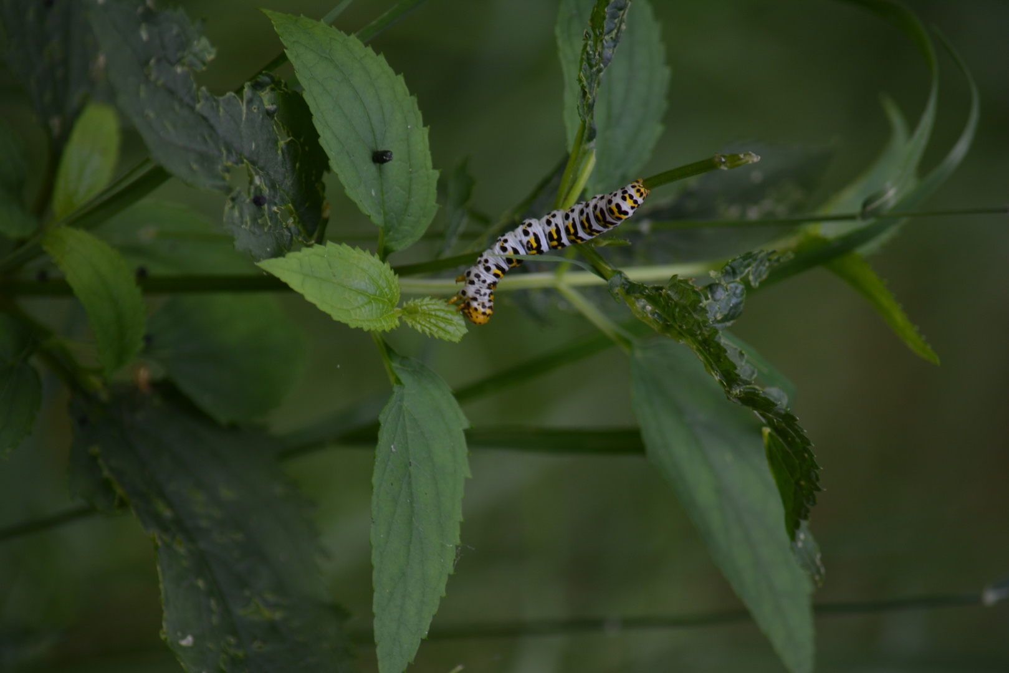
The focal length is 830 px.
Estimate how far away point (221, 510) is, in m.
0.167
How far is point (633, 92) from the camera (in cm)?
16.6
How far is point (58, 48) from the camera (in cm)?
17.1
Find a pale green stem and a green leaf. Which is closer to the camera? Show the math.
Pale green stem: pixel (551, 278), depth ≈ 16.1 cm
Green leaf: pixel (726, 359), depth ≈ 12.2 cm
Comparison: 12.2 < 16.1
Answer: green leaf
